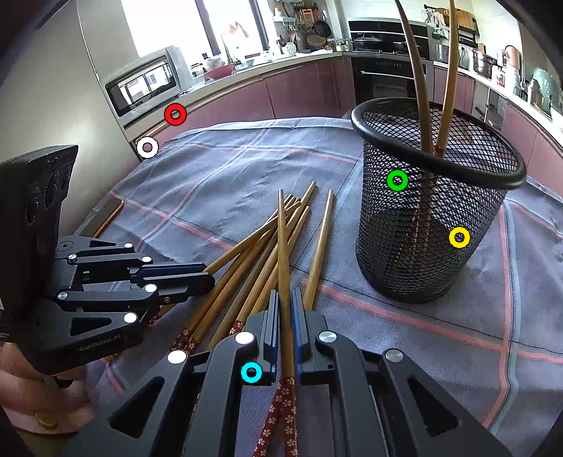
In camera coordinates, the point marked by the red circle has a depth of 583 millimeters.
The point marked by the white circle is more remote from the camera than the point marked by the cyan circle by 473 millimeters.
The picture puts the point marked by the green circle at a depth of 73 millimeters.
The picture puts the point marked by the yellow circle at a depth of 71 millimeters.
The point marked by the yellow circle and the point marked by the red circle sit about 814 millimeters from each other.
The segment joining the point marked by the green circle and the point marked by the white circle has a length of 724 millimeters.
